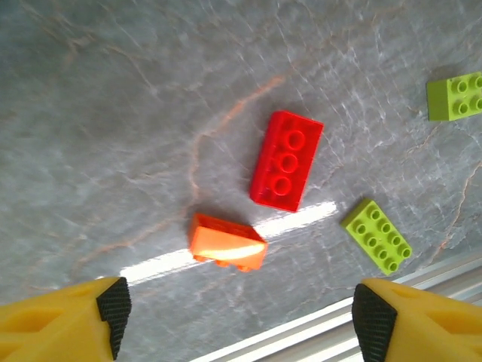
Input: Reading the photo row by row from the bottom, which of the red brick located at [286, 159] or the orange brick located at [226, 243] would you reach first?
Options: the orange brick | the red brick
Output: the orange brick
Input: Reading the picture as a north-up map, is the red brick located at [286, 159] further south than the orange brick located at [226, 243]?
Options: no | yes
Output: no
